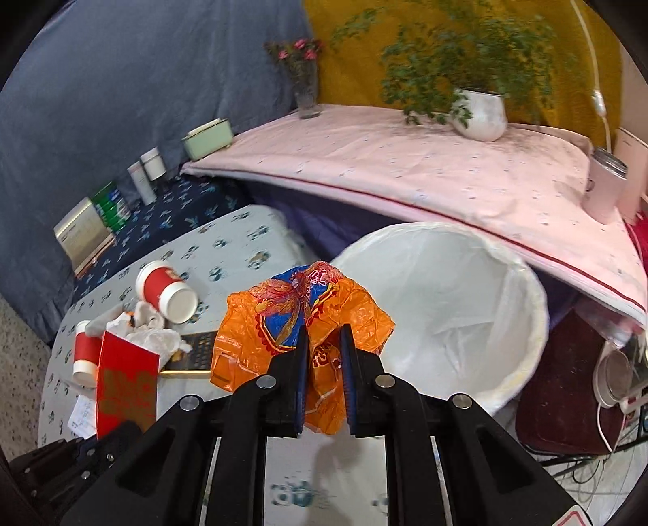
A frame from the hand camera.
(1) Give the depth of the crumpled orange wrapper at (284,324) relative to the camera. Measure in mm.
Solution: It's about 146 millimetres away.
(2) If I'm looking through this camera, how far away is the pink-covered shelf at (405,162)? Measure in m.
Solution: Roughly 0.434 metres.
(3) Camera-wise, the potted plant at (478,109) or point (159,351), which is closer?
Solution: I'd say point (159,351).
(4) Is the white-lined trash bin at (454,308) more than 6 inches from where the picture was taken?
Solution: Yes.
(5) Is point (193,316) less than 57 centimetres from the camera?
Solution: Yes.
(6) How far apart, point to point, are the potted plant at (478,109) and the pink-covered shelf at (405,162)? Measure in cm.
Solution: About 28.2 centimetres, straight-line.
